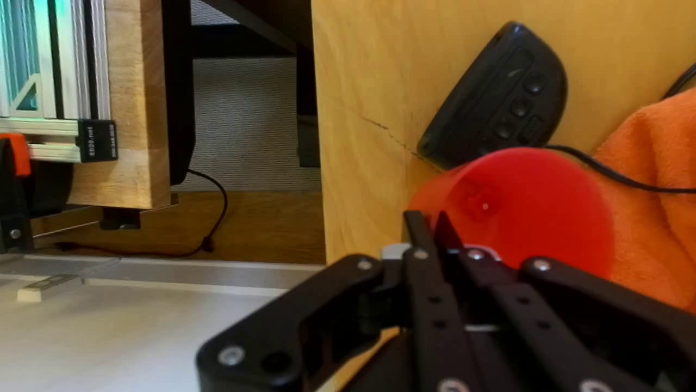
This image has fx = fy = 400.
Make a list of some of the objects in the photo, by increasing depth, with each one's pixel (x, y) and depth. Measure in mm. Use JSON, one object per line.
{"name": "black remote control", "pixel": [514, 93], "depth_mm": 239}
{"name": "orange towel", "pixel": [655, 235], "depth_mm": 244}
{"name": "black cable", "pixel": [599, 167], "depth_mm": 258}
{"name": "orange and black clamp", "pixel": [15, 230], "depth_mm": 356}
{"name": "black cable", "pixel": [206, 244], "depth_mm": 1313}

